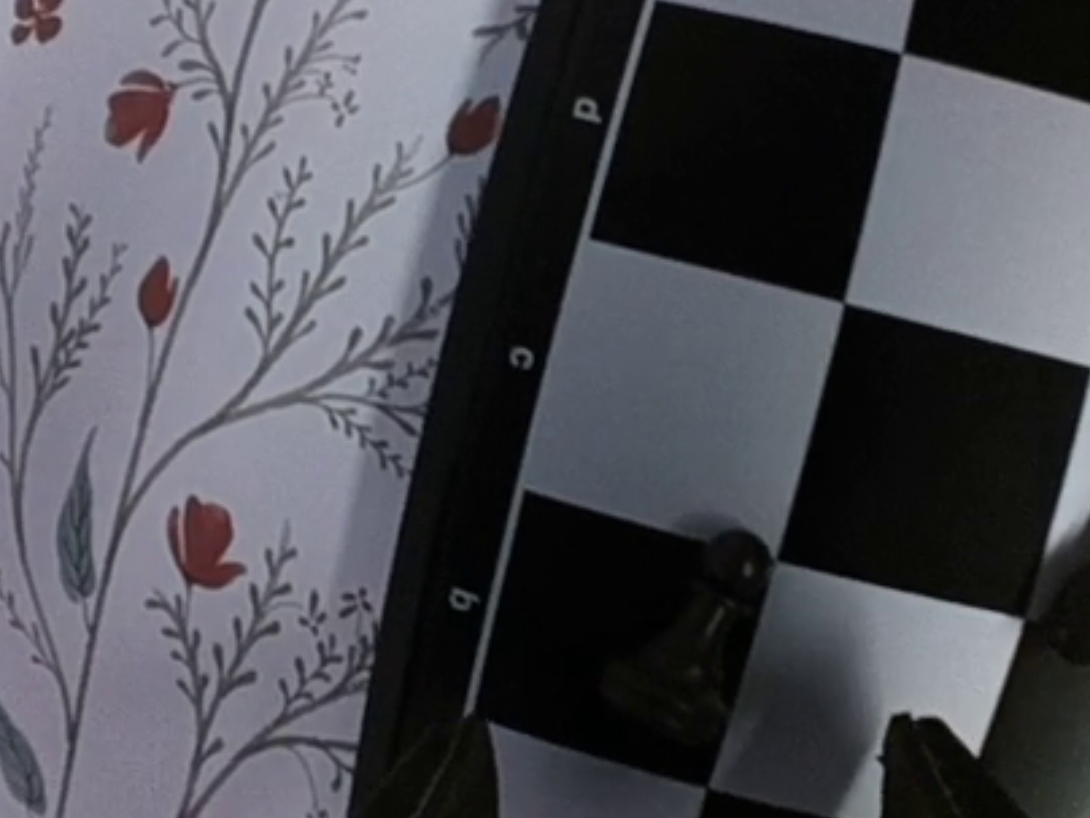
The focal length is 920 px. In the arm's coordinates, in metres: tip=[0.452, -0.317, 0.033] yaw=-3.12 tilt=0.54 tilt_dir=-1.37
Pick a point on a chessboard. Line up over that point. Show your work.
Chessboard: pixel (937, 206)
Going straight down, the gripper lands at: (696, 735)
Gap right in the image ≈ 0.028 m
Gap up in the image ≈ 0.063 m
Image right, in the arm's axes = (cos(yaw), sin(yaw)) = (cos(-3.12), sin(-3.12)) = (-1.000, -0.022)
Image up, in the arm's axes = (-sin(yaw), cos(yaw)) = (0.022, -1.000)
Move = gap right × image right + gap up × image up = 0.028 × (-1.000, -0.022) + 0.063 × (0.022, -1.000) = (-0.027, -0.064) m
New position = tip + move = (0.452, -0.317) + (-0.027, -0.064) = (0.425, -0.381) m
Length of the move = √((-0.027)² + (-0.064)²) = 0.069 m
Lined up to begin with (within 0.02 m)? 0.069 ≥ 0.02, so no
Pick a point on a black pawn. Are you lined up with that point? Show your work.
Black pawn: pixel (667, 687)
Going straight down, the gripper lands at: (696, 735)
Gap right in the image ≈ -0.004 m
Gap up in the image ≈ 0.007 m
Image right, in the arm's axes = (cos(yaw), sin(yaw)) = (cos(-3.12), sin(-3.12)) = (-1.000, -0.022)
Image up, in the arm's axes = (-sin(yaw), cos(yaw)) = (0.022, -1.000)
Move = gap right × image right + gap up × image up = -0.004 × (-1.000, -0.022) + 0.007 × (0.022, -1.000) = (0.004, -0.007) m
New position = tip + move = (0.452, -0.317) + (0.004, -0.007) = (0.456, -0.324) m
Length of the move = √(0.004² + (-0.007)²) = 0.008 m
Lined up (within 0.02 m)? 0.008 < 0.02, so yes
